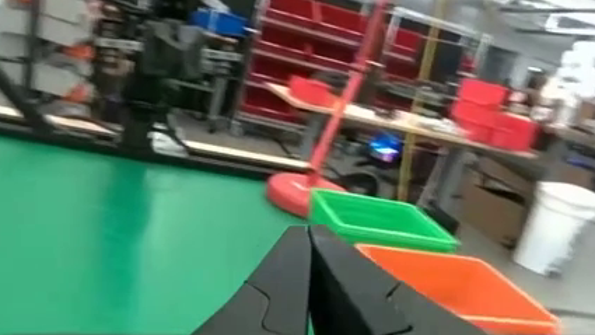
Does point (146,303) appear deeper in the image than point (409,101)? nope
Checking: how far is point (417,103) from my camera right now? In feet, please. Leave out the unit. 11.4
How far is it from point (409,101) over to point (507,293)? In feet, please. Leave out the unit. 11.6
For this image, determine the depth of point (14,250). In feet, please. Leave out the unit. 1.3
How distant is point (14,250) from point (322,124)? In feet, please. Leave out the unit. 8.5
